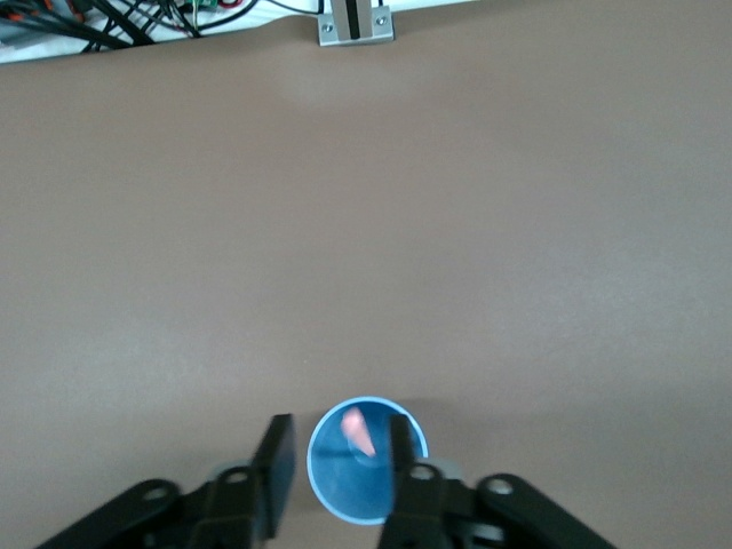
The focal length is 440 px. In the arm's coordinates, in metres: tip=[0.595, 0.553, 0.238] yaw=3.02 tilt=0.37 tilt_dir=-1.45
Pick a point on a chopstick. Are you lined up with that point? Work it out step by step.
Chopstick: pixel (357, 431)
Spot straight below the gripper: (374, 411)
Offset right in the image ~ -0.015 m
Offset up in the image ~ -0.016 m
Image right, in the arm's axes = (cos(yaw), sin(yaw)) = (cos(3.02), sin(3.02)) = (-0.993, 0.121)
Image up, in the arm's axes = (-sin(yaw), cos(yaw)) = (-0.121, -0.993)
Move = offset right * image right + offset up * image up = -0.015 * (-0.993, 0.121) + (-0.016) * (-0.121, -0.993) = (0.017, 0.014) m
New position = tip + move = (0.595, 0.553) + (0.017, 0.014) = (0.612, 0.567) m
Length of the move = sqrt(0.017**2 + 0.014**2) = 0.022 m
Lined up (within 0.02 m)? 0.022 >= 0.02, so no
